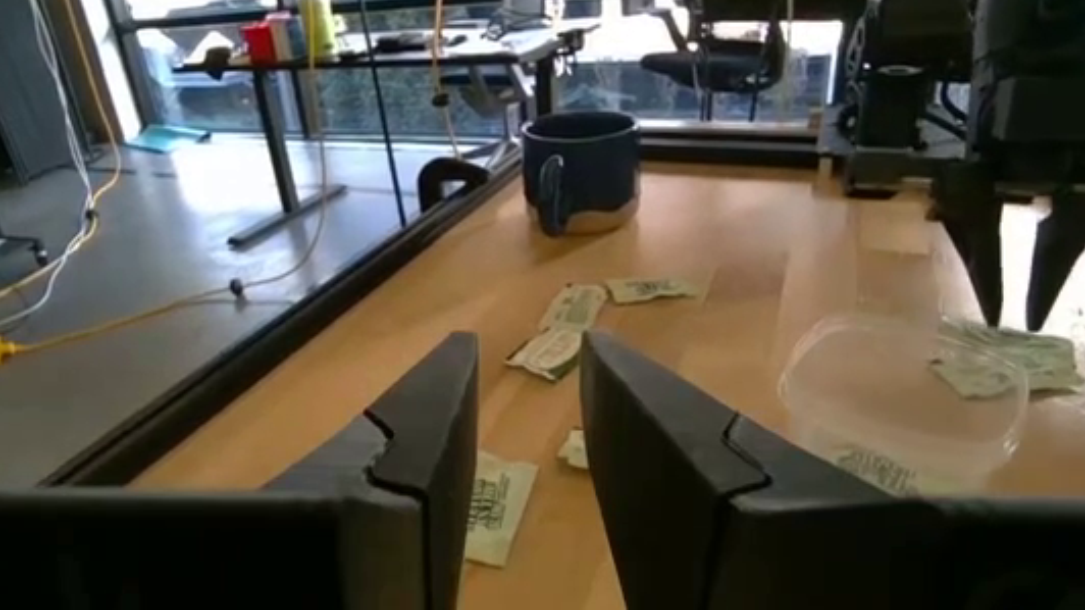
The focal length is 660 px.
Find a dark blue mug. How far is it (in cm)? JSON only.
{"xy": [580, 143], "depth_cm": 55.0}
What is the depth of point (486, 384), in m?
0.084
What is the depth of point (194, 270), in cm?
285.1
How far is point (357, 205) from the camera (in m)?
3.391
